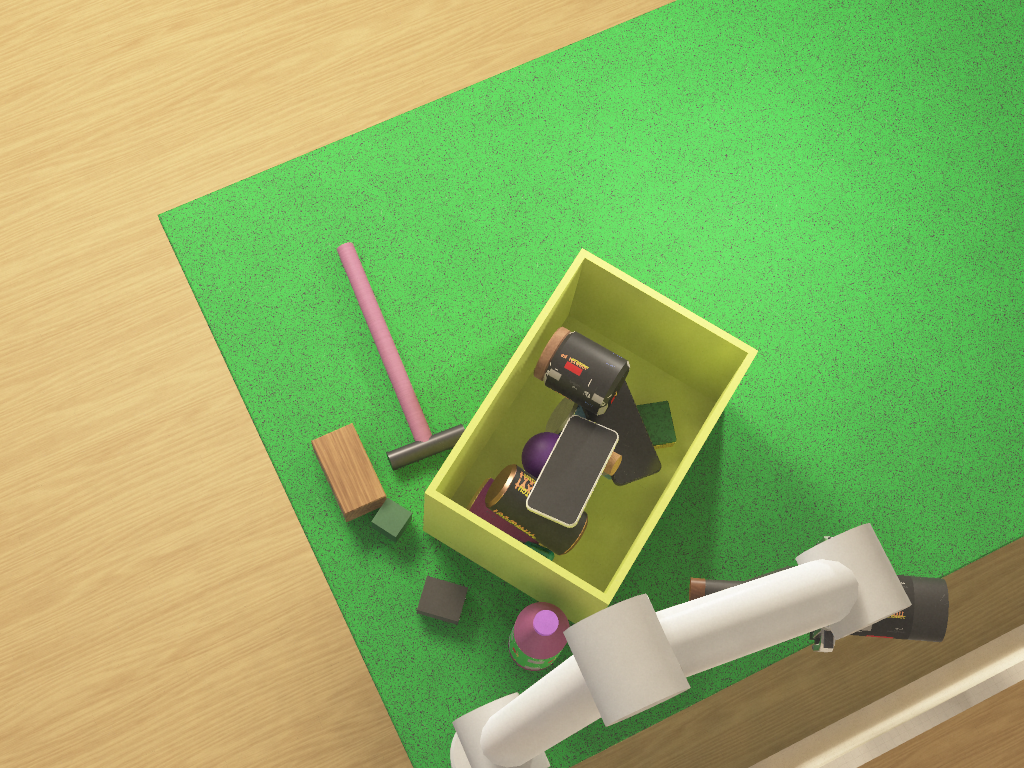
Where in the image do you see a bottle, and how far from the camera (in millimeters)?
(538, 636), 1930 millimeters

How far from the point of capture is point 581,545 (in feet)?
7.01

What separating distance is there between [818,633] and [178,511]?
62.45 inches

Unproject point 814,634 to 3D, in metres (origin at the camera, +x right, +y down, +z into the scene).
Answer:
(0.350, 0.290, 1.830)

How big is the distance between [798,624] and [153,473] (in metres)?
1.80

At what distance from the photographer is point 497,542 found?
193.8 centimetres

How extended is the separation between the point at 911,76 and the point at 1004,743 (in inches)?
53.06

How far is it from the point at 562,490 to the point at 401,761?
3.719 feet

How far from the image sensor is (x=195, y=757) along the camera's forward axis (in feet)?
9.54

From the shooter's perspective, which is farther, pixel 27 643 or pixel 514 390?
pixel 27 643

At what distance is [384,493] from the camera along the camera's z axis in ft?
6.87

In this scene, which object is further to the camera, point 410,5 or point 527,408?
point 410,5

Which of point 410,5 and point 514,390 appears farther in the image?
point 410,5

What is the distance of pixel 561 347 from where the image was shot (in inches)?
78.51

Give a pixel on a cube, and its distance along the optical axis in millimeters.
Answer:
[391, 520], 2094 millimeters

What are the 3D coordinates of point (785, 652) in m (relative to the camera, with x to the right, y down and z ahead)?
(0.366, 0.359, 2.114)

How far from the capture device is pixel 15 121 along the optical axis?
3.26 m

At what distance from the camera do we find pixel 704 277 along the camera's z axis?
89.29 inches

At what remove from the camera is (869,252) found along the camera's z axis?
2.30 metres
